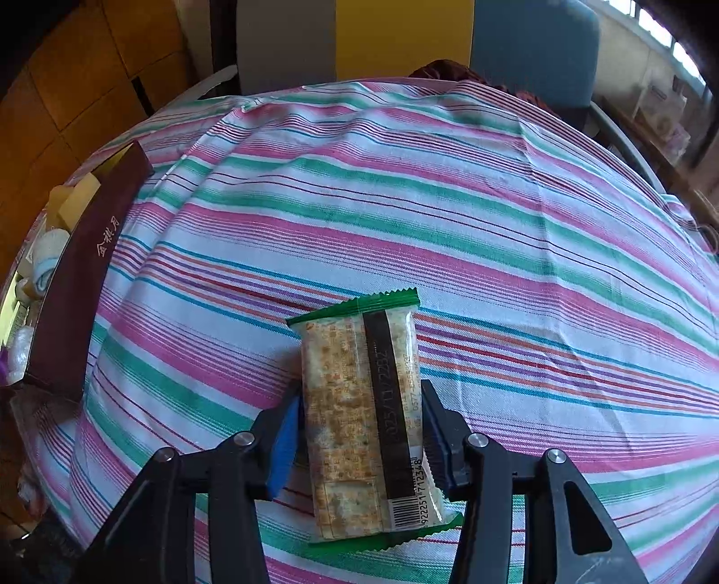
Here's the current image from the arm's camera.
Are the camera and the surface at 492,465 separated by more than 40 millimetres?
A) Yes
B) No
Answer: A)
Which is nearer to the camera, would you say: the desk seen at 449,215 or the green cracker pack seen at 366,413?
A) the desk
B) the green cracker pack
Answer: B)
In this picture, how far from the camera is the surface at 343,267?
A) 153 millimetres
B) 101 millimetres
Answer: A)
